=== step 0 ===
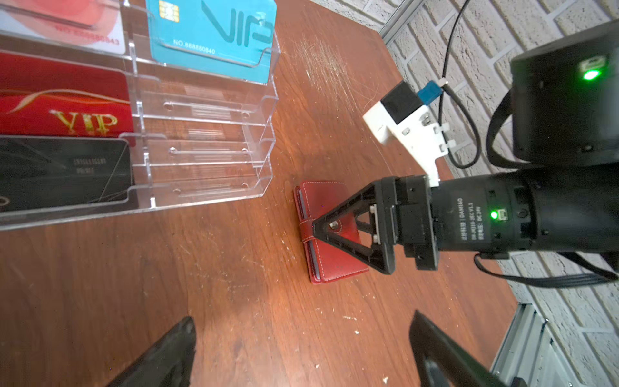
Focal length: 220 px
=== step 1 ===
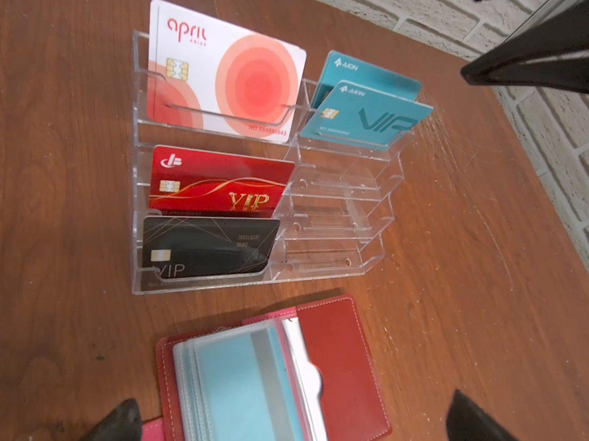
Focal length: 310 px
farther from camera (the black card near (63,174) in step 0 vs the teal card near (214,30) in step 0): The teal card
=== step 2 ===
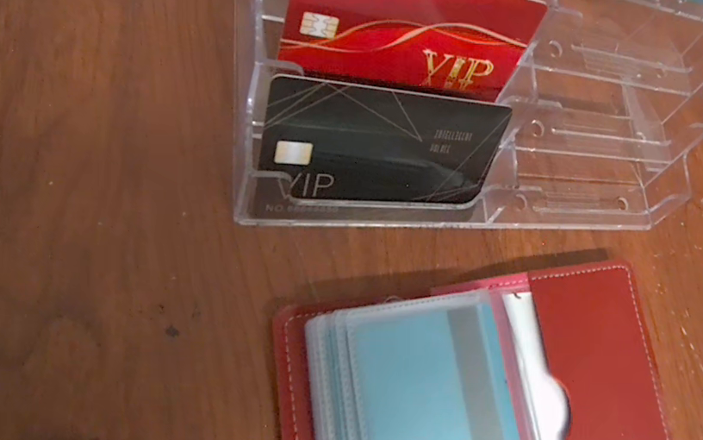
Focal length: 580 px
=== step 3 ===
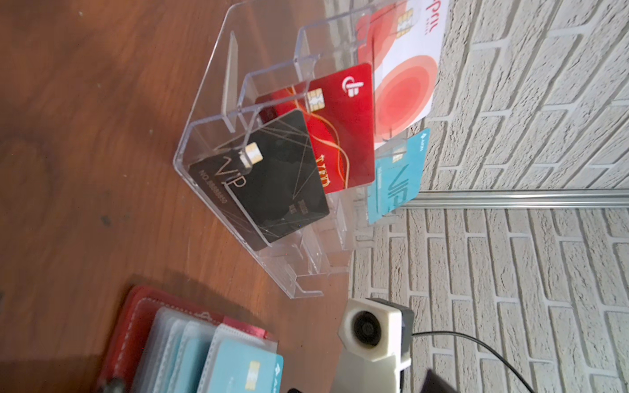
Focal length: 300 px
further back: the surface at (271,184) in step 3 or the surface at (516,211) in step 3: The surface at (516,211) in step 3
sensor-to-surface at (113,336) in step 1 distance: 0.186 m
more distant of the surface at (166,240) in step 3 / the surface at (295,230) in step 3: The surface at (295,230) in step 3
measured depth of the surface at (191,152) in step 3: 0.123 m
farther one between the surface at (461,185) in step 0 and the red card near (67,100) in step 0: The surface at (461,185) in step 0
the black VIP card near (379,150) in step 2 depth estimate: 0.212 m
